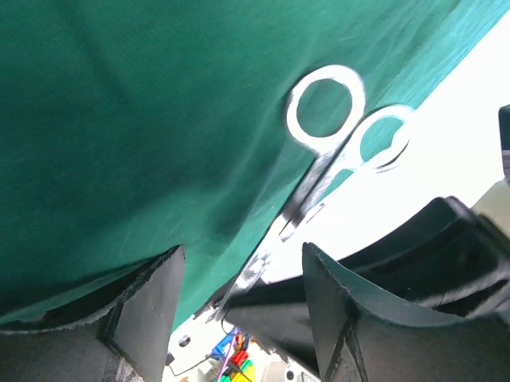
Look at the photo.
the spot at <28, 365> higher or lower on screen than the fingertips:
lower
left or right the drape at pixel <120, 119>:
left
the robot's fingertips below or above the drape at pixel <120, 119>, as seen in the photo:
below
